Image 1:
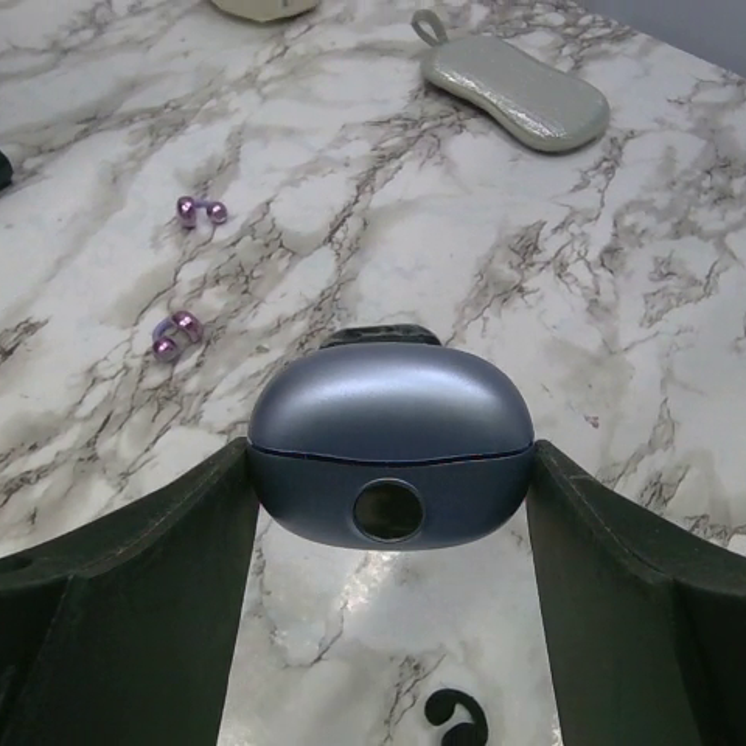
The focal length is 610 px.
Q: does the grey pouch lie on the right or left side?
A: Right.
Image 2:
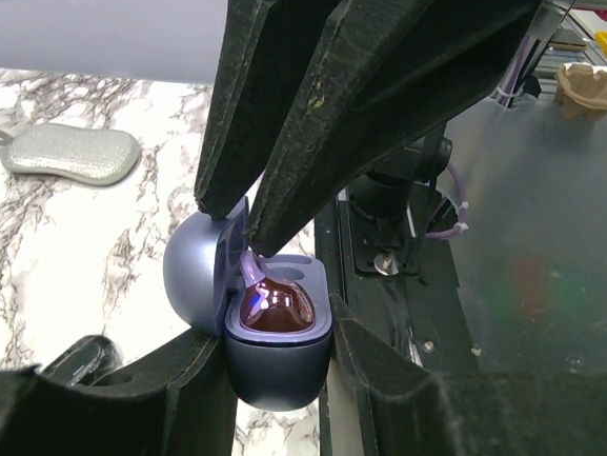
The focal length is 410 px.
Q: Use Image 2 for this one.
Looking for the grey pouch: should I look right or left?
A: Left.
